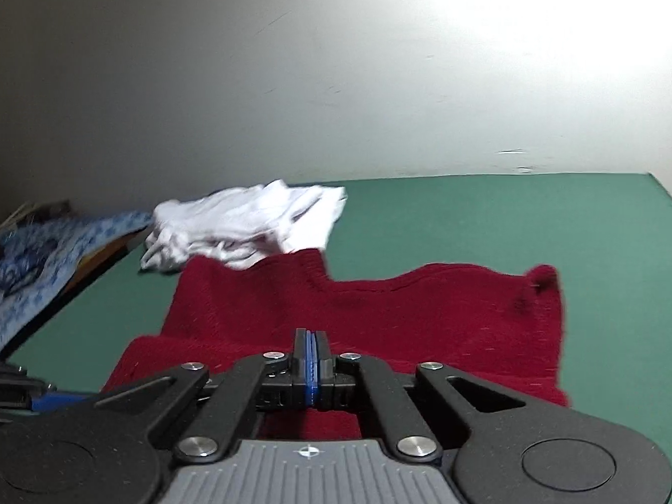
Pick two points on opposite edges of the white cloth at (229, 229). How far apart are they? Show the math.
Real span ≈ 27.0 cm
Edge pixels: (145, 244), (342, 210)
Span in pixels = √((342 - 145)² + (244 - 210)²) = 200 px
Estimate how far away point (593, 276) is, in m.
0.275
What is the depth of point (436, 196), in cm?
49.1
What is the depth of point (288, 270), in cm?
36.2
